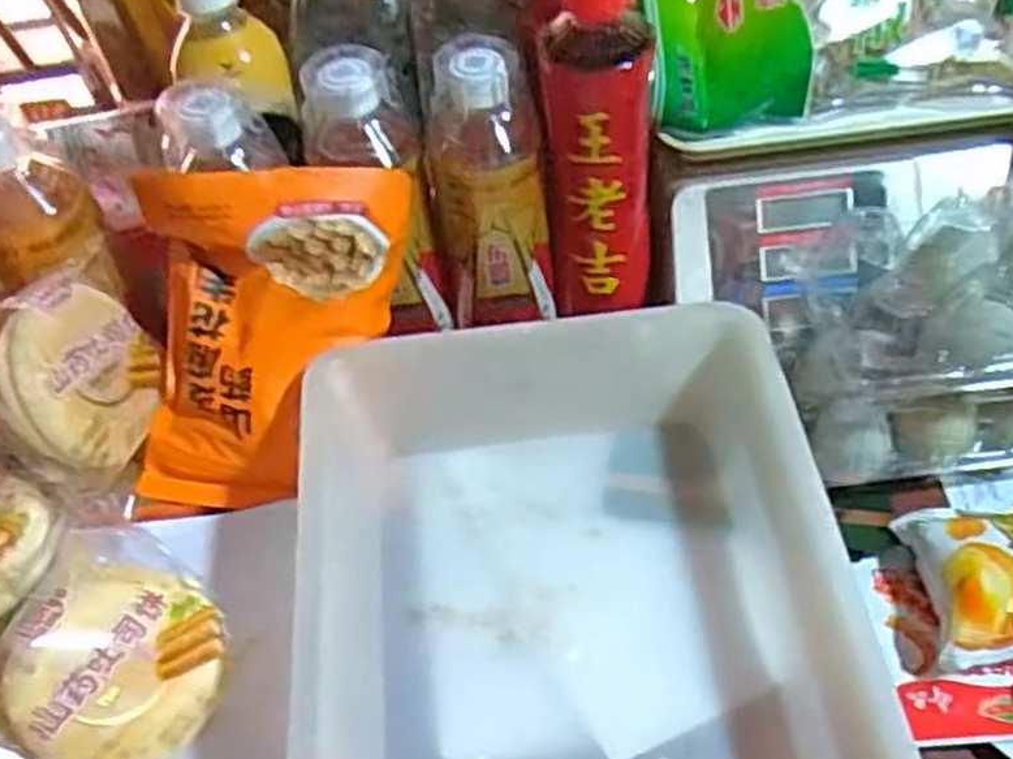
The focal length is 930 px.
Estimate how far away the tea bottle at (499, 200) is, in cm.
54.4
